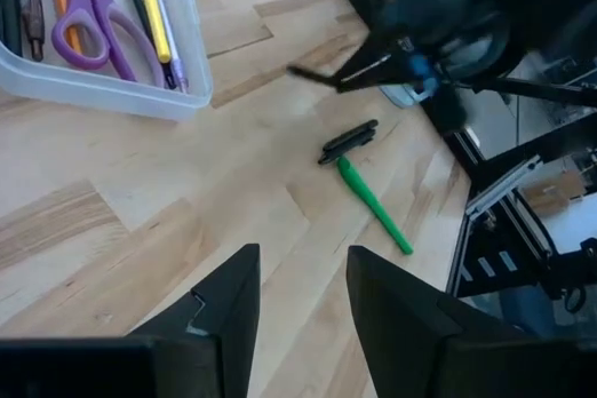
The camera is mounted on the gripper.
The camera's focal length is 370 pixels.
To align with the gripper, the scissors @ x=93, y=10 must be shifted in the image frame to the right.
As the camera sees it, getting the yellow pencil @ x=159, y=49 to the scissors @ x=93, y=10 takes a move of 39 mm to the left, 18 mm up and 24 mm back.
